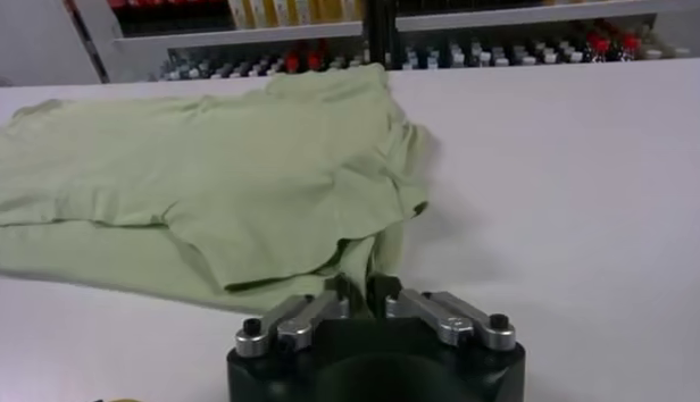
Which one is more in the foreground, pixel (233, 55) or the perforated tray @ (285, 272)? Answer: The camera can't see the perforated tray from here.
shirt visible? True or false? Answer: True.
